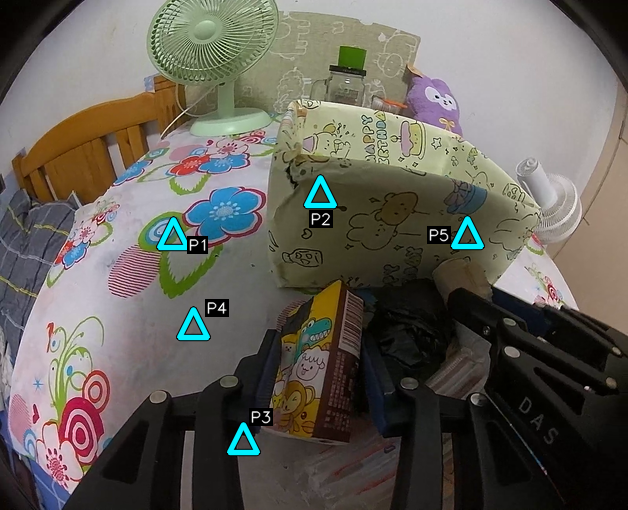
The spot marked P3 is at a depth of 10.5 cm.
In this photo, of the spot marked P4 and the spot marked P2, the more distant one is the spot marked P4.
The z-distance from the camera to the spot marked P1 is 19.6 cm.
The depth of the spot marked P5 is 13.0 cm.
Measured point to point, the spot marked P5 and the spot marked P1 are 23.9 cm apart.
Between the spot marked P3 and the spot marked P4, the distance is 8.1 cm.
